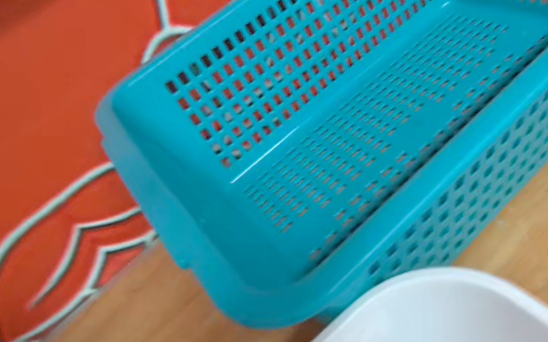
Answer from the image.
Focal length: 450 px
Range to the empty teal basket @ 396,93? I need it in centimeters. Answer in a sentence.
Seen from the camera, the empty teal basket @ 396,93 lies at a depth of 37.2 centimeters.
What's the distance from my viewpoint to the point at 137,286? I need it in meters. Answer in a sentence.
Seen from the camera, the point at 137,286 lies at a depth of 0.355 meters.
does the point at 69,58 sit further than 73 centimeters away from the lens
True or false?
false
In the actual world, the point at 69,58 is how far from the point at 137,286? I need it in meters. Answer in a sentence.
The point at 69,58 and the point at 137,286 sit about 0.158 meters from each other.
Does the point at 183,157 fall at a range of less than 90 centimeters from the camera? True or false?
true
